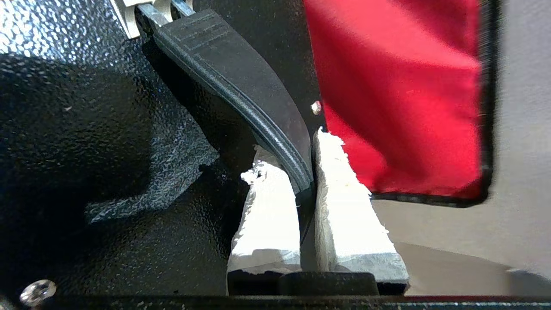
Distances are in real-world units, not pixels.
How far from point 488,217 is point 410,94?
0.16 meters

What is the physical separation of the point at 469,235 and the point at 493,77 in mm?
191

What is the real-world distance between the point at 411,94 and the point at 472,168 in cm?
9.0

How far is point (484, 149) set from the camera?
227mm

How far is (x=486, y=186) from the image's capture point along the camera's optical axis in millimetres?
249

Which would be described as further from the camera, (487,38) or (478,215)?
(478,215)

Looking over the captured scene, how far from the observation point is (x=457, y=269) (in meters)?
0.35

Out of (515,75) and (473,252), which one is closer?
(515,75)

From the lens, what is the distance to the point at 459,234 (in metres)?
0.31

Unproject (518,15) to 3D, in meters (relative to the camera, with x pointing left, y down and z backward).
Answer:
(-0.143, -0.083, -0.162)

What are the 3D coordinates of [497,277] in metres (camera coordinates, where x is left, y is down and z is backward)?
(-0.253, 0.138, -0.315)

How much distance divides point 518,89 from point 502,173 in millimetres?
80

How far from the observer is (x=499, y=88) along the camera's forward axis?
0.19m

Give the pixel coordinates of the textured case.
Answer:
(108, 151)

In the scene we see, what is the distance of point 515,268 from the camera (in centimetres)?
29.5

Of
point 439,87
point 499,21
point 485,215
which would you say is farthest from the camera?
point 485,215

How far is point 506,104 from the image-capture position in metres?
0.20

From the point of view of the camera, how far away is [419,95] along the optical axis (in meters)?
0.22
